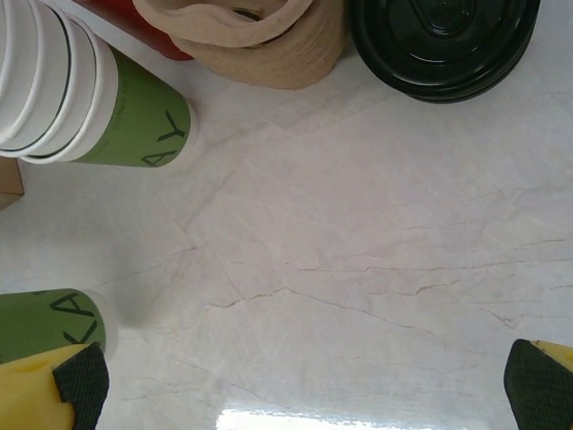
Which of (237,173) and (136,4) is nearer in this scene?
(136,4)

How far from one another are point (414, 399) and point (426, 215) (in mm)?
117

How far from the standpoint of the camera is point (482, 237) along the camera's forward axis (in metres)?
0.243

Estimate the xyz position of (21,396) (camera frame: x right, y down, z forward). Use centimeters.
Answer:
(-4.4, 3.0, 6.9)

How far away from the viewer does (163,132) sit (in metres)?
0.284

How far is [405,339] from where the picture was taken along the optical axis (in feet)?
0.846

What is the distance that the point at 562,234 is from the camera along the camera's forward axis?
226mm

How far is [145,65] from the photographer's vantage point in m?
0.352

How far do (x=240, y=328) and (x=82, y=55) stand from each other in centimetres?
20.5

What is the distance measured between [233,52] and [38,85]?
0.093 meters

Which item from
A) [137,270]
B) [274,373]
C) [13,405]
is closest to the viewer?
[13,405]

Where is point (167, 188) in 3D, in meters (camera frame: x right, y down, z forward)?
(-0.098, -0.022, 0.336)

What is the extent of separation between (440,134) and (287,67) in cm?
10.8

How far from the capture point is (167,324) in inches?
13.02

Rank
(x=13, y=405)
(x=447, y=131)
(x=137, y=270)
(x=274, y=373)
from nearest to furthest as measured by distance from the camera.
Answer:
(x=13, y=405), (x=447, y=131), (x=274, y=373), (x=137, y=270)

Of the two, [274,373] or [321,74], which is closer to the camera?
[321,74]

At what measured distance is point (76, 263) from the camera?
0.373 m

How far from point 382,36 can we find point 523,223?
135 millimetres

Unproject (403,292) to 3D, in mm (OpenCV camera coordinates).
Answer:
(75, 50, 260)

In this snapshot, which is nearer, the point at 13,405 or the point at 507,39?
the point at 13,405

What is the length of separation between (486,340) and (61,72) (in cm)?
27.6

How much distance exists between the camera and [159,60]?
1.134ft

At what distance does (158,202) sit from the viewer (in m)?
0.340
